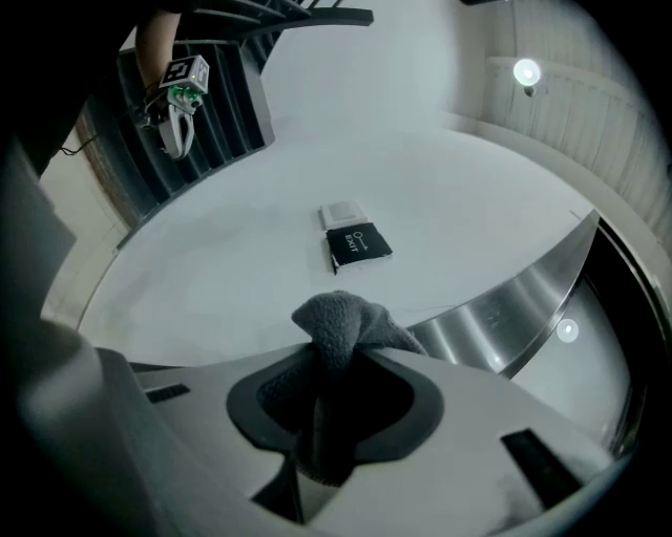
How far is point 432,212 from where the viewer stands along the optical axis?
0.269 meters

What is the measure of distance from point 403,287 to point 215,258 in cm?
33.5

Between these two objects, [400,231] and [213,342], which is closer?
[213,342]

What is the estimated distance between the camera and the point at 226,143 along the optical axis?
3.505 ft

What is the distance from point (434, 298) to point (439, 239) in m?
0.109

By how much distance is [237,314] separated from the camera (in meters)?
0.185

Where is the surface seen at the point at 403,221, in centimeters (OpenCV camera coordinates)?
(11.6, -7.3, 26.0)

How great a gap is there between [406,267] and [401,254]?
0.025m

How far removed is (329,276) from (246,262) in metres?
0.150

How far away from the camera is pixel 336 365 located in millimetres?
85

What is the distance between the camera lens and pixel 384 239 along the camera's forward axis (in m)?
0.239

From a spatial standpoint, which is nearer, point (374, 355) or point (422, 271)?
point (374, 355)

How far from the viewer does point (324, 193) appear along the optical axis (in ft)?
1.190

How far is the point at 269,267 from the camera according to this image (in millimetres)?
231

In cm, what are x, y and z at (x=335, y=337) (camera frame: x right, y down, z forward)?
(-0.1, 4.3, 8.6)

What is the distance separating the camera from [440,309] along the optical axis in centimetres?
15.6

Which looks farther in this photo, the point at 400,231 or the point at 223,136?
the point at 223,136
